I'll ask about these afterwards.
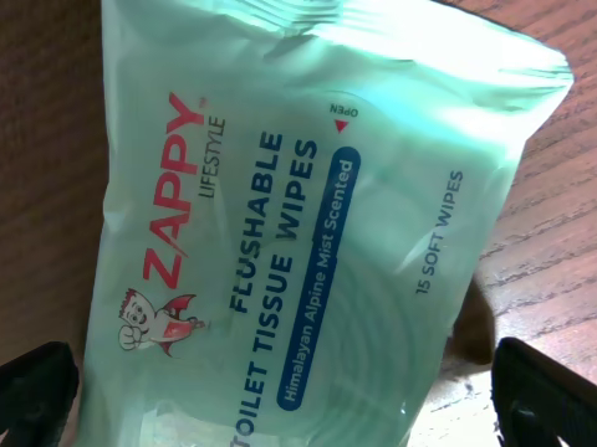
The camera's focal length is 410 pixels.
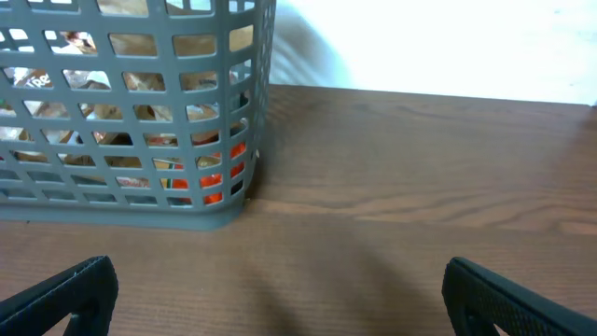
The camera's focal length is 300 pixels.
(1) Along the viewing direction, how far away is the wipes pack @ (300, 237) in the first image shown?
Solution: Roughly 7.1 cm
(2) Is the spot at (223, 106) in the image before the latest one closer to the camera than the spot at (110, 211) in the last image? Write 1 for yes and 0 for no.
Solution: 1
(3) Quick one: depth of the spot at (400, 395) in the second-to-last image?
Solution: Roughly 7.9 cm
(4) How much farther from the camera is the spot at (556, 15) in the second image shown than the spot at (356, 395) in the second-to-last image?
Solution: 43.0 cm
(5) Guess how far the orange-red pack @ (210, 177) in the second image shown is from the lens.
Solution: Roughly 25.4 cm
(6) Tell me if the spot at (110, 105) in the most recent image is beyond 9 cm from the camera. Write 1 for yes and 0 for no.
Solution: 1
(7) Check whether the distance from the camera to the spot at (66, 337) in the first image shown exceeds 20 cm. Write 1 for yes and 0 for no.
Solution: 0
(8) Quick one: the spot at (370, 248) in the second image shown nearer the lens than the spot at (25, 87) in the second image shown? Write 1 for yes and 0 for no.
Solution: 0
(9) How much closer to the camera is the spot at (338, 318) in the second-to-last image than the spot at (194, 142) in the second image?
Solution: 15.3 cm
